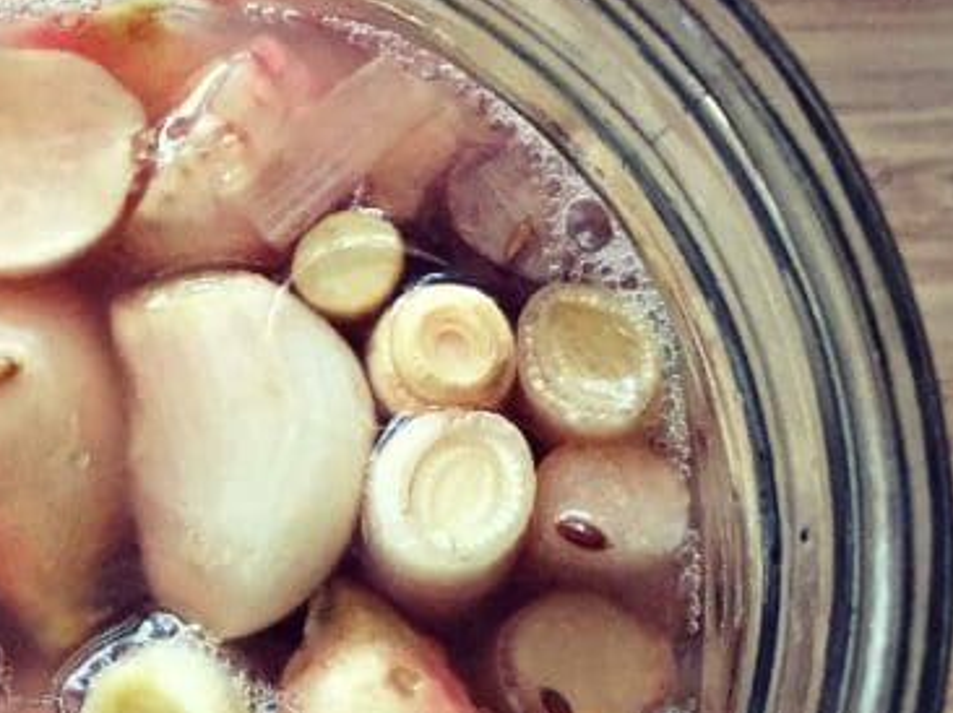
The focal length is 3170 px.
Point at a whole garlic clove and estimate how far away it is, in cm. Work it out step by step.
Location: (240, 446)
Edges: (222, 274), (256, 631)
Size in the image = √((256 - 222)² + (631 - 274)²) = 359 px
Actual size ≈ 2.0 cm
Distance from the camera = focal length × actual size / size in the image = 3170 × 2.0 / 359 = 17.7 cm
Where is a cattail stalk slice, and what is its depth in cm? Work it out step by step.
Location: (446, 508)
Edges: (412, 612), (477, 412)
Size in the image = √((477 - 412)² + (612 - 412)²) = 210 px
Actual size ≈ 1.2 cm
Distance from the camera = focal length × actual size / size in the image = 3170 × 1.2 / 210 = 18.1 cm
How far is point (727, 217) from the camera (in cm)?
18.0
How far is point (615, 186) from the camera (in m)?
0.185
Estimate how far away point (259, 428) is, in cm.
17.8
